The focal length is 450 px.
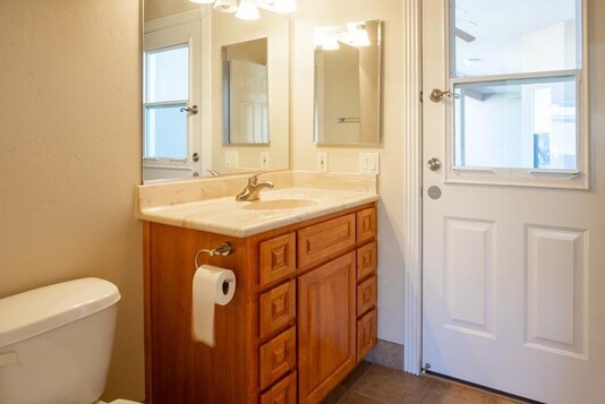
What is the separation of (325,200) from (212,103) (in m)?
0.70

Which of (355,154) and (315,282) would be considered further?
(355,154)

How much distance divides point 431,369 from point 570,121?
1.31 metres

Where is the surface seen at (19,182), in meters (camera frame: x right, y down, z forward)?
(-0.87, -0.06, 1.36)

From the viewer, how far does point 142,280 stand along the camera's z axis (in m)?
1.73

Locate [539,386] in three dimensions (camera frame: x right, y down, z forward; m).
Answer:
(1.04, 0.81, 2.01)

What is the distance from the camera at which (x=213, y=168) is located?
2.11m

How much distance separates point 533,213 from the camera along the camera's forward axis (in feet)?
6.43

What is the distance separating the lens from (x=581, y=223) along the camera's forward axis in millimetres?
1862

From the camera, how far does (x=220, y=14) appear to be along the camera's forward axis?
2.12m

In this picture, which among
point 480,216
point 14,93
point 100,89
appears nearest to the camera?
point 14,93

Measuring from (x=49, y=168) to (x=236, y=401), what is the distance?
973mm

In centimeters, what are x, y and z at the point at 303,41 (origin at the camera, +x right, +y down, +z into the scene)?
(0, -90, 251)

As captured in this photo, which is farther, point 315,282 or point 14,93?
point 315,282

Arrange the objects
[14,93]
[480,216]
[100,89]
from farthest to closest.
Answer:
[480,216] → [100,89] → [14,93]

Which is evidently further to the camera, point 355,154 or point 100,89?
point 355,154

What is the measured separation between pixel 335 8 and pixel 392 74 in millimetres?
497

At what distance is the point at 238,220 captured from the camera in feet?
5.03

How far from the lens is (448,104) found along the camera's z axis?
2108mm

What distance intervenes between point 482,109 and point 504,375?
122 centimetres

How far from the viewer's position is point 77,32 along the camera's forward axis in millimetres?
1484

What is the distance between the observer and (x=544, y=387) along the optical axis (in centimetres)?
200

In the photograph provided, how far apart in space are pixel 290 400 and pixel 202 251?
0.66 m
